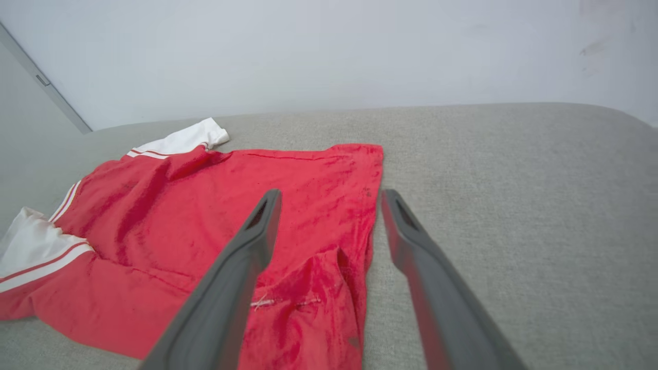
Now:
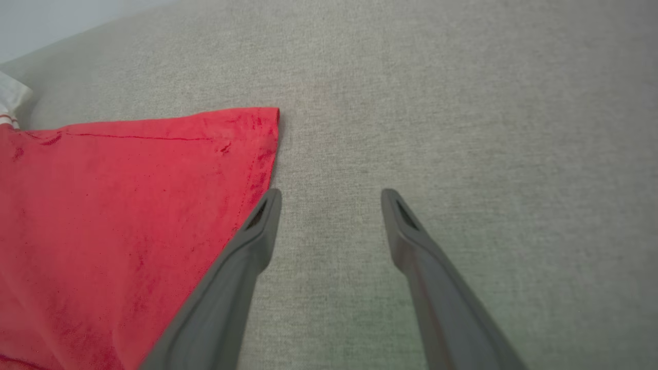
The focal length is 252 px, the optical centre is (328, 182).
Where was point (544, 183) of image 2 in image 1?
[602, 269]
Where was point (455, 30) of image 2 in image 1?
[521, 163]
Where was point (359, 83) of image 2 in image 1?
[456, 185]
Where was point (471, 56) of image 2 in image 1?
[535, 180]
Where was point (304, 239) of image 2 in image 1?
hidden
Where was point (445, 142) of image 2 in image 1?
[526, 232]
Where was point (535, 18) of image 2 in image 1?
[577, 163]
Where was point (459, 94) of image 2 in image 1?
[531, 203]
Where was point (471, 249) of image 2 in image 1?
[556, 308]
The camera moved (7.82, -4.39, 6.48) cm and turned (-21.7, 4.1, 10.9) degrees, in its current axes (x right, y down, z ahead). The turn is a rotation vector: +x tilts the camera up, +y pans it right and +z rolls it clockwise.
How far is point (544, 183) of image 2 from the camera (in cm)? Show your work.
Match in image 1: (602, 269)
Lens distortion: too large to triangulate
Estimated depth: about 12.6 cm
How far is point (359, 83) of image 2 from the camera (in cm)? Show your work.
Match in image 1: (456, 185)
Lens distortion: small
Corrected for the turn = (456, 185) rotated by (21.7, -4.1, -10.9) degrees = (433, 62)
Disparity in x = 433 - 359 = 74 px
Pixels from centre = 433 - 328 = 105 px
Depth = (focal length * move right - pixels from centre * move ahead) / disparity = (252 * 7.82 - 105 * 6.48) / 74 = (1970.64 - 680.4) / 74 = 1290.24 / 74 = 17.4 cm
